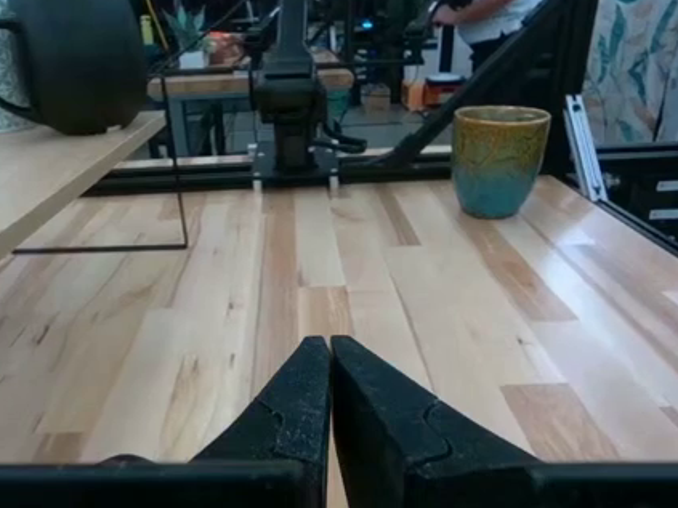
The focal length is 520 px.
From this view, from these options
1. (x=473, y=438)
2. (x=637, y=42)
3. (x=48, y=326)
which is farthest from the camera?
(x=637, y=42)

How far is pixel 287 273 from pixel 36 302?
0.245m

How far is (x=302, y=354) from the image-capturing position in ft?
0.306

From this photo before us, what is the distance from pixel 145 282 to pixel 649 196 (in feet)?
2.488

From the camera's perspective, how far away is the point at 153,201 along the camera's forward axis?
72.0 cm

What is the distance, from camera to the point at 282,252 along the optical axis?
564 millimetres

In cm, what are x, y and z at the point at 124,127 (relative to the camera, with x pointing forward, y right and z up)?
(43.7, -18.8, 11.1)

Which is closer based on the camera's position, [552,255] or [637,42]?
[552,255]

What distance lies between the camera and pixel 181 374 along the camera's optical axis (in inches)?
14.68

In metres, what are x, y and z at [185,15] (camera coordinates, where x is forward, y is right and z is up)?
(2.194, -0.667, 1.030)

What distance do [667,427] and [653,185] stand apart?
23.86 inches

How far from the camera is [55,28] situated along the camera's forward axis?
1.214ft

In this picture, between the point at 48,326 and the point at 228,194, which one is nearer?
the point at 48,326

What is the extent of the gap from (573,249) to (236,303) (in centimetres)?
35.6

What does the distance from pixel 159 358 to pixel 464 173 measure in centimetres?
41.5

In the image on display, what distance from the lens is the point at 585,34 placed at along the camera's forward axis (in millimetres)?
734

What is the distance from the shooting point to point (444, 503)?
0.051m

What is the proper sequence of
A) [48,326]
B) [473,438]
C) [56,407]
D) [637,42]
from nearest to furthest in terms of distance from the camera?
[473,438] < [56,407] < [48,326] < [637,42]

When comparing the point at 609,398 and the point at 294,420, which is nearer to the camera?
the point at 294,420

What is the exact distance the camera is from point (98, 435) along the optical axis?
314 mm

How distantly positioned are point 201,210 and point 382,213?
0.786 ft

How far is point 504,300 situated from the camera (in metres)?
0.477

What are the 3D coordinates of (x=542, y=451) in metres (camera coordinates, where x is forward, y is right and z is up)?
(0.315, 0.118, -0.116)
